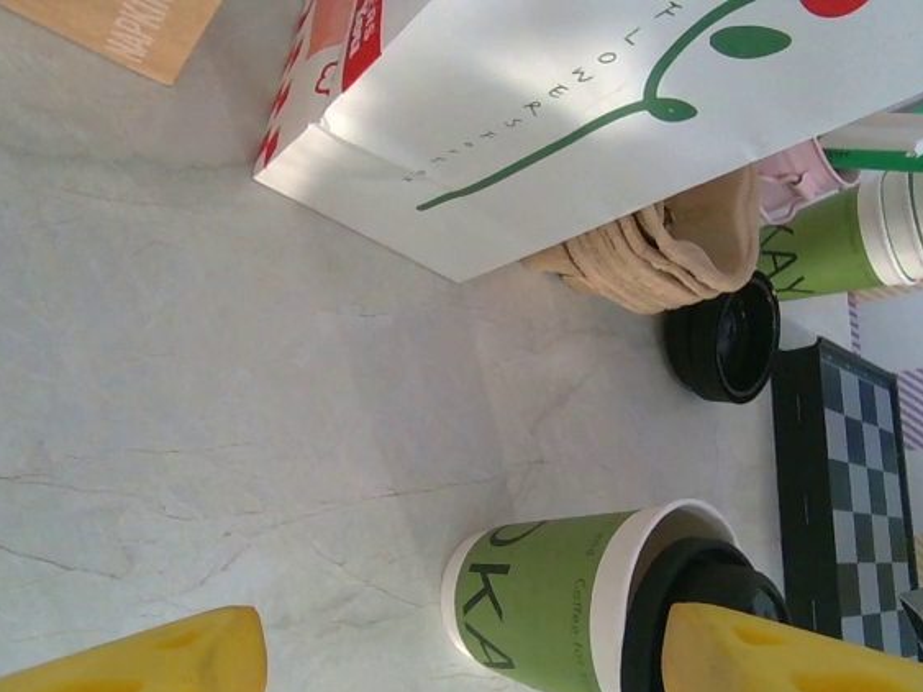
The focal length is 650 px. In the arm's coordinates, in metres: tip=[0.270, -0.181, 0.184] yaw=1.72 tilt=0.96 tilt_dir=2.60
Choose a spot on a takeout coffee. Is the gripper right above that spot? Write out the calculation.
Takeout coffee: at (599, 610)
Where the gripper would land: (128, 589)
Gap right in the image ≈ 0.118 m
Gap up in the image ≈ -0.009 m
Image right, in the arm's axes = (cos(yaw), sin(yaw)) = (cos(1.72), sin(1.72)) = (-0.149, 0.989)
Image up, in the arm's axes = (-sin(yaw), cos(yaw)) = (-0.989, -0.149)
Move = gap right * image right + gap up * image up = 0.118 * (-0.149, 0.989) + (-0.009) * (-0.989, -0.149) = (-0.009, 0.118) m
Target = tip + move = (0.270, -0.181) + (-0.009, 0.118) = (0.261, -0.063) m
Distance to move = sqrt((-0.009)^2 + 0.118^2) = 0.118 m
Lined up (within 0.02 m)? 0.118 >= 0.02, so no
